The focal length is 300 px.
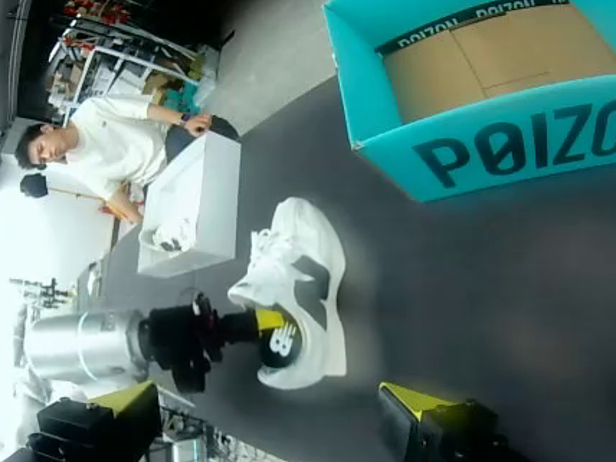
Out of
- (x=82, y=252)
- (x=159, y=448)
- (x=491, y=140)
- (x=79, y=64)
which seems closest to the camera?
(x=491, y=140)

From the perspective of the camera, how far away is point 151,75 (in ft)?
9.331

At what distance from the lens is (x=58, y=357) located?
0.278 m

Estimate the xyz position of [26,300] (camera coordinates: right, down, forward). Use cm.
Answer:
(-154.7, 31.4, 111.4)

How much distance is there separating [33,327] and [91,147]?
1.213 metres

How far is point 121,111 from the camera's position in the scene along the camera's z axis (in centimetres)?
113.2

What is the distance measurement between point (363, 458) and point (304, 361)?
17.7 cm

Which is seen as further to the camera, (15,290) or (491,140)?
(15,290)

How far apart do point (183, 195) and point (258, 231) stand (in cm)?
35.6

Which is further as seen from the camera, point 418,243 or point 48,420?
point 418,243

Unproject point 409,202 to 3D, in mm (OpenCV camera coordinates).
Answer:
(137, -42, 396)

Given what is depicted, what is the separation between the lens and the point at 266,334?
1.260 feet

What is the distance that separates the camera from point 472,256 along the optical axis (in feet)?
1.059

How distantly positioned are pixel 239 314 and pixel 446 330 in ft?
0.870

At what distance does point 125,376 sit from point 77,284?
353.4 centimetres

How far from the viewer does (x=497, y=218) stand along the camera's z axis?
0.311 m

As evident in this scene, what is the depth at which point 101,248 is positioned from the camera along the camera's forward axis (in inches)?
166.55

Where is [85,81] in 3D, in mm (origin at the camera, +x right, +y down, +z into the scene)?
(-2520, -1942, 2597)

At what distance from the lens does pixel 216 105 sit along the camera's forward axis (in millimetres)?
2764

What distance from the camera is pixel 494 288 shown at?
296mm

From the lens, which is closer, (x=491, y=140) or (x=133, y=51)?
(x=491, y=140)

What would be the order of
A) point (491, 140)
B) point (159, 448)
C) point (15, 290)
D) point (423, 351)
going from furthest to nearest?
1. point (159, 448)
2. point (15, 290)
3. point (423, 351)
4. point (491, 140)

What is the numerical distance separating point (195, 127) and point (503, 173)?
1175 millimetres
